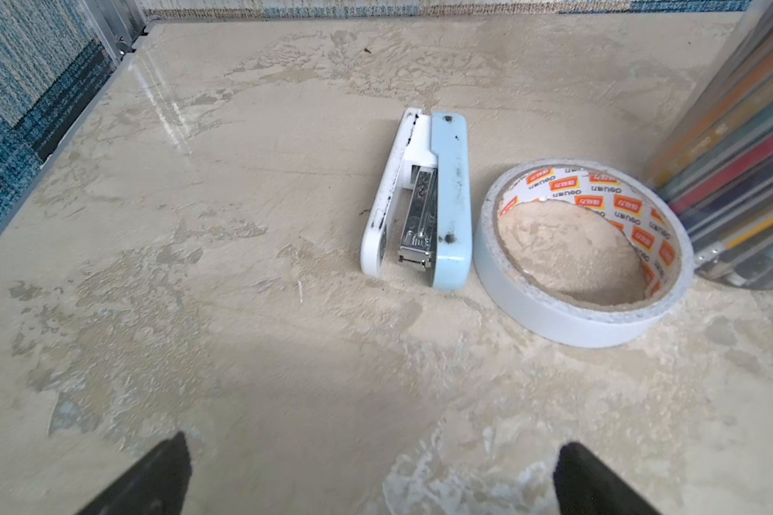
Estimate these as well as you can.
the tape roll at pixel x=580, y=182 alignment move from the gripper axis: right 10.9cm, then up 2.5cm
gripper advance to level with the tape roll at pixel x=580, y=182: 13.5cm
